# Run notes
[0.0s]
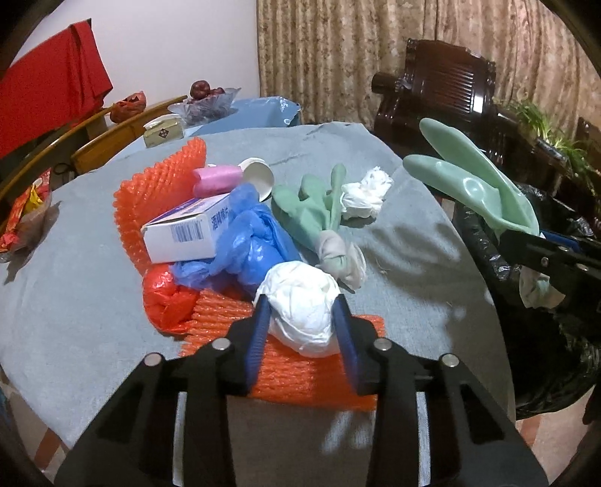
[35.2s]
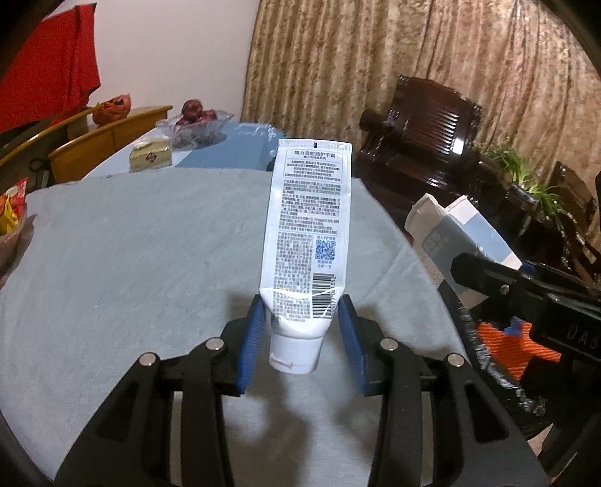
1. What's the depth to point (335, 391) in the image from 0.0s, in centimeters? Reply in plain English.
Around 11.4 cm.
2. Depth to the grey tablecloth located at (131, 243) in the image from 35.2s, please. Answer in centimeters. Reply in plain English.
I'd estimate 28.4 cm.
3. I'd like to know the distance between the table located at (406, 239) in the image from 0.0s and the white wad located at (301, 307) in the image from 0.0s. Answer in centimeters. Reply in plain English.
They're about 14.4 cm apart.
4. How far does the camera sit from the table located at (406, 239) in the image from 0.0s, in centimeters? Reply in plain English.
Approximately 20.7 cm.
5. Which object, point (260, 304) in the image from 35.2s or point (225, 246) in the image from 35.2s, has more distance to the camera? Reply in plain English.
My answer is point (225, 246) in the image from 35.2s.
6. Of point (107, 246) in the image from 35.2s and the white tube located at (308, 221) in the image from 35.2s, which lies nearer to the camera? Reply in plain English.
That would be the white tube located at (308, 221) in the image from 35.2s.
